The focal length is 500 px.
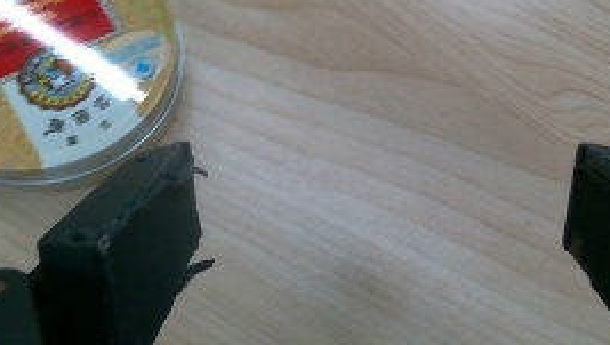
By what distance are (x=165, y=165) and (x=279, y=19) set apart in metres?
0.098

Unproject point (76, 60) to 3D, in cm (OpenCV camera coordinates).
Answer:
(-5.8, -2.9, 13.0)

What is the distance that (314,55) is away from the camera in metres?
0.167

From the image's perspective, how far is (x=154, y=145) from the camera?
0.491 feet

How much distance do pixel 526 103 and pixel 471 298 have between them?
74 mm

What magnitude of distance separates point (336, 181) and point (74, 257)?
0.325 feet

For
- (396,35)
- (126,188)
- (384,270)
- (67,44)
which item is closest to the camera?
(126,188)

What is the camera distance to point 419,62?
0.173m

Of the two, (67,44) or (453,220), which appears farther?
(453,220)

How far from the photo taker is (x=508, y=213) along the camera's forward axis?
16.3 centimetres

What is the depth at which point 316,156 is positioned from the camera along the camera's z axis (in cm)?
15.7

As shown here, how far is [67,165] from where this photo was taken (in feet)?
0.406

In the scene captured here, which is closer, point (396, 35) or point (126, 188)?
point (126, 188)

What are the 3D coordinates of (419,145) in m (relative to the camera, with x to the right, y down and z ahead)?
(0.039, -0.009, 0.164)

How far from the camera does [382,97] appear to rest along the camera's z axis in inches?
6.56

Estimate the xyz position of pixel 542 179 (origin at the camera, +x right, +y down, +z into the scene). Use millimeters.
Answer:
(84, 2, 169)

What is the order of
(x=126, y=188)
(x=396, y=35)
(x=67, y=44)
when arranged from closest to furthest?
(x=126, y=188), (x=67, y=44), (x=396, y=35)

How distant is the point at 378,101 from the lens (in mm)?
166

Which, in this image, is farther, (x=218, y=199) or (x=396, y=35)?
(x=396, y=35)

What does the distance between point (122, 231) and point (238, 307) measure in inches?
3.08

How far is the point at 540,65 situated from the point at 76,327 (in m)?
0.176

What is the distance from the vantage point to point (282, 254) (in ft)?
0.484

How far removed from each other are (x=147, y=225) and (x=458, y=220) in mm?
111
